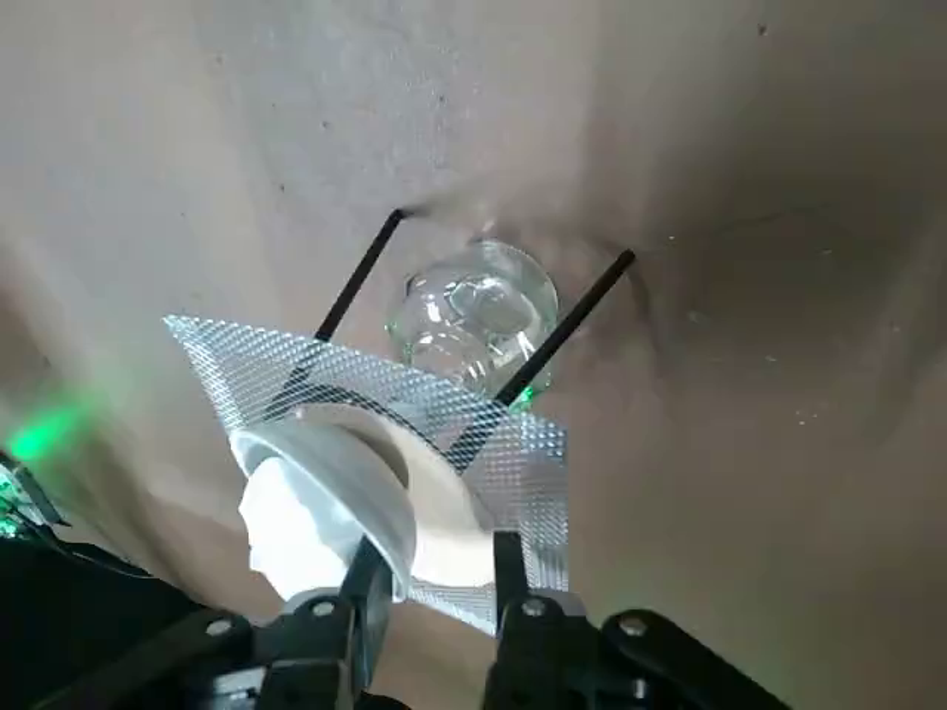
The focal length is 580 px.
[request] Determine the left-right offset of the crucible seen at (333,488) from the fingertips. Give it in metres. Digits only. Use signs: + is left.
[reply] +0.027
